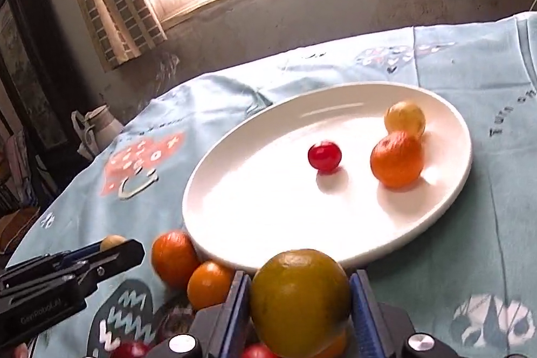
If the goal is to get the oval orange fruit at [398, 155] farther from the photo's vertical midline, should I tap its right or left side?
Left.
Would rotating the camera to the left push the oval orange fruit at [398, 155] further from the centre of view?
Yes.
